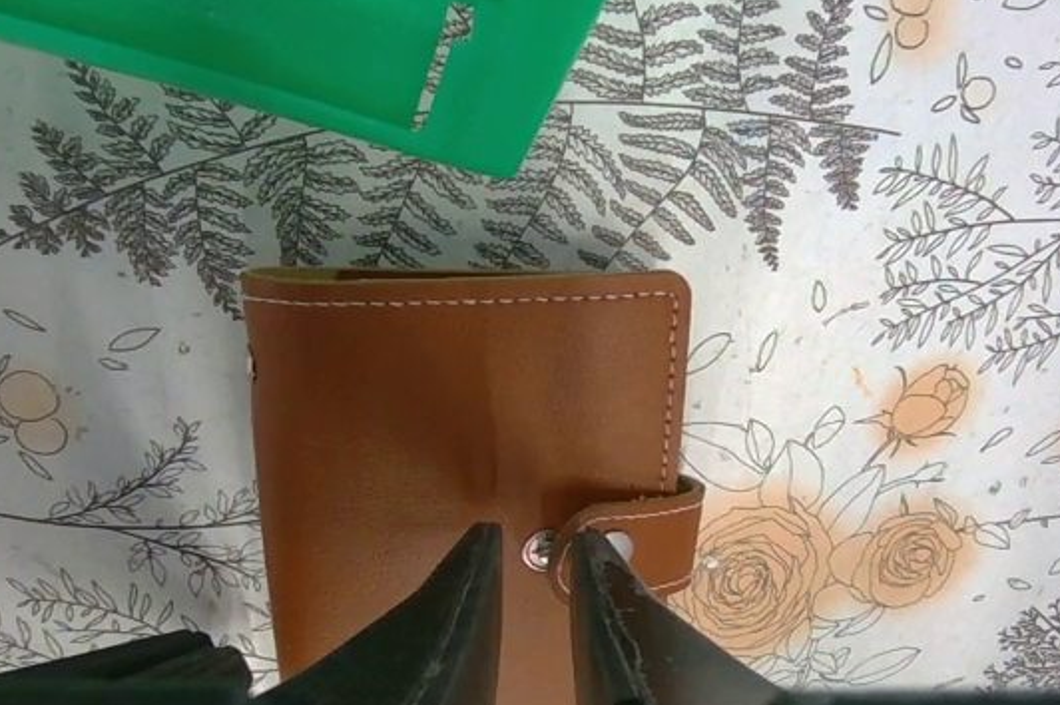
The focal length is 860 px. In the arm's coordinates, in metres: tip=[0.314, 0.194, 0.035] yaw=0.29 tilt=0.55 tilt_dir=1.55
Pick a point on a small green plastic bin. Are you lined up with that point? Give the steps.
Small green plastic bin: pixel (293, 34)
Going straight down, the gripper lands at: (521, 510)
Gap right in the picture ≈ -0.032 m
Gap up in the picture ≈ 0.081 m
Picture right, in the arm's axes = (cos(yaw), sin(yaw)) = (cos(0.29), sin(0.29)) = (0.958, 0.286)
Picture up, in the arm's axes = (-sin(yaw), cos(yaw)) = (-0.286, 0.958)
Move = gap right * picture right + gap up * picture up = -0.032 * (0.958, 0.286) + 0.081 * (-0.286, 0.958) = (-0.054, 0.068) m
Target = tip + move = (0.314, 0.194) + (-0.054, 0.068) = (0.260, 0.262) m
Distance to move = sqrt((-0.054)^2 + 0.068^2) = 0.087 m
Lined up (within 0.02 m)? 0.087 >= 0.02, so no
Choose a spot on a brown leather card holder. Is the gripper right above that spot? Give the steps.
Brown leather card holder: pixel (471, 393)
Going straight down, the gripper lands at: (521, 510)
Gap right in the picture ≈ -0.009 m
Gap up in the picture ≈ 0.025 m
Picture right, in the arm's axes = (cos(yaw), sin(yaw)) = (cos(0.29), sin(0.29)) = (0.958, 0.286)
Picture up, in the arm's axes = (-sin(yaw), cos(yaw)) = (-0.286, 0.958)
Move = gap right * picture right + gap up * picture up = -0.009 * (0.958, 0.286) + 0.025 * (-0.286, 0.958) = (-0.016, 0.021) m
Target = tip + move = (0.314, 0.194) + (-0.016, 0.021) = (0.298, 0.215) m
Distance to move = sqrt((-0.016)^2 + 0.021^2) = 0.026 m
Lined up (within 0.02 m)? 0.026 >= 0.02, so no
